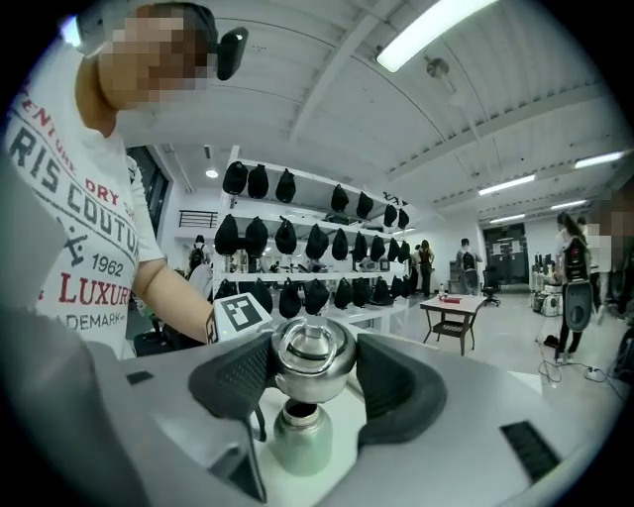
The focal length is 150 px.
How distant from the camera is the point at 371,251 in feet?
4.70

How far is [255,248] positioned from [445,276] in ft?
17.37

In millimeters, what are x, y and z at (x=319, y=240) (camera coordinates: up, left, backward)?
(134, -17, -1049)

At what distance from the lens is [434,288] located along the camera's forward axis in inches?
159.42

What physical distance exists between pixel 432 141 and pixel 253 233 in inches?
106.48

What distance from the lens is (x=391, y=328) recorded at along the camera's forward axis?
214.3 centimetres

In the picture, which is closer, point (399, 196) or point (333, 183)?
point (333, 183)

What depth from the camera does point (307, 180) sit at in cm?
118.4

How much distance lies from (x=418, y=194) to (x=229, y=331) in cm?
417.2

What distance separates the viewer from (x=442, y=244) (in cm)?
391.8

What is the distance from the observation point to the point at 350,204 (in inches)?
65.24

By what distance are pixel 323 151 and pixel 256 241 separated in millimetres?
1962

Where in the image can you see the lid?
[311, 357]

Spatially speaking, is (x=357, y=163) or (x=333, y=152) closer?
(x=333, y=152)

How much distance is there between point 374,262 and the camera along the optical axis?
1.72 meters

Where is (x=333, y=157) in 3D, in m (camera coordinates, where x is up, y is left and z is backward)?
(1.639, -0.263, -2.142)

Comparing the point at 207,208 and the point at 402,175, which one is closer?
the point at 402,175

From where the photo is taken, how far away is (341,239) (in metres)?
1.19
